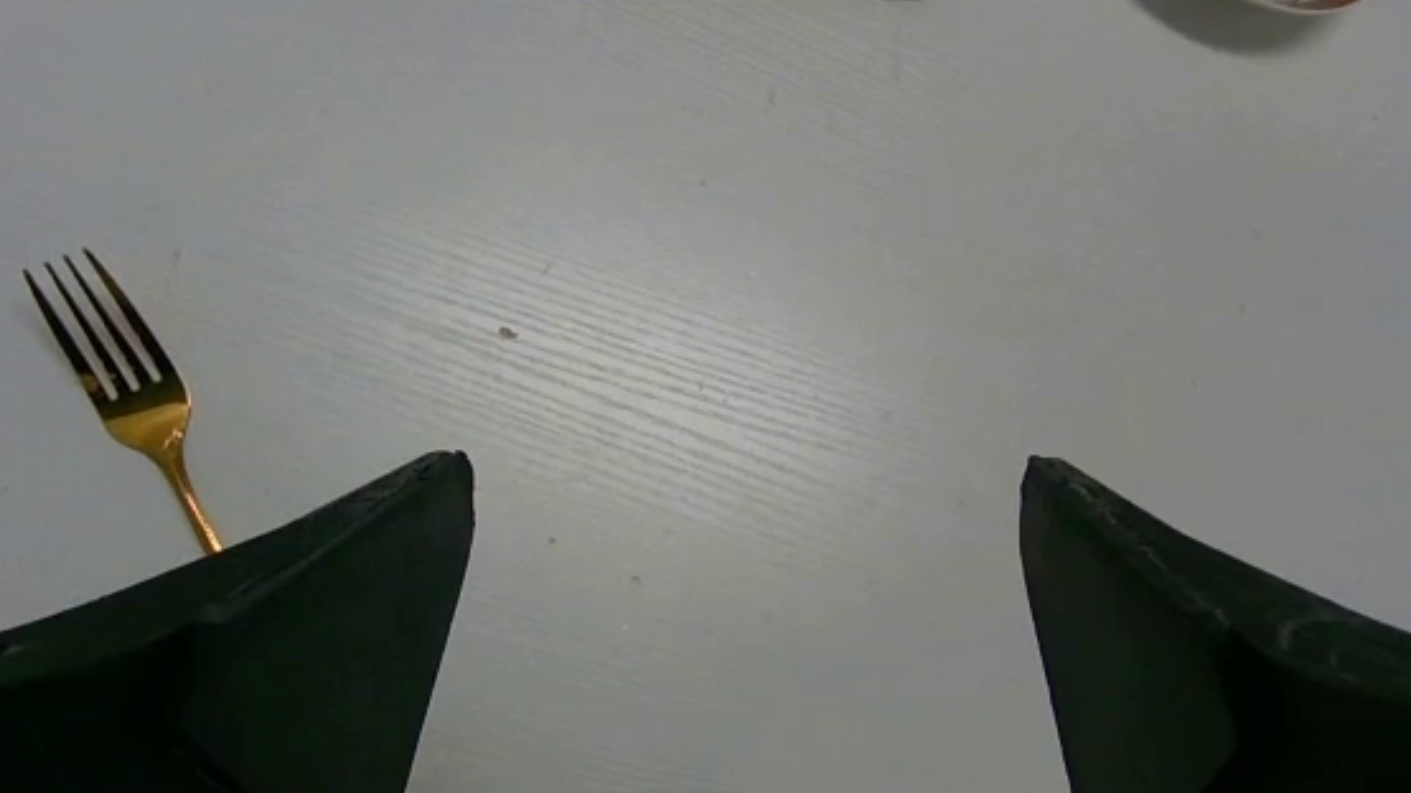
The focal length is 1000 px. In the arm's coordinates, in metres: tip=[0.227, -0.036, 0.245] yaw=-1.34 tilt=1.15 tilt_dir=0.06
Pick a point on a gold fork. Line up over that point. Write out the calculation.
Gold fork: at (143, 405)
Spot straight below the gripper: (537, 551)
Offset right in the picture ≈ -0.133 m
Offset up in the picture ≈ 0.046 m
Picture right, in the arm's axes = (cos(yaw), sin(yaw)) = (cos(-1.34), sin(-1.34)) = (0.229, -0.973)
Picture up, in the arm's axes = (-sin(yaw), cos(yaw)) = (0.973, 0.229)
Move = offset right × picture right + offset up × picture up = -0.133 × (0.229, -0.973) + 0.046 × (0.973, 0.229) = (0.014, 0.140) m
Target = tip + move = (0.227, -0.036) + (0.014, 0.140) = (0.241, 0.104) m
Length of the move = √(0.014² + 0.140²) = 0.141 m
Lined up already (within 0.02 m)? 0.141 ≥ 0.02, so no
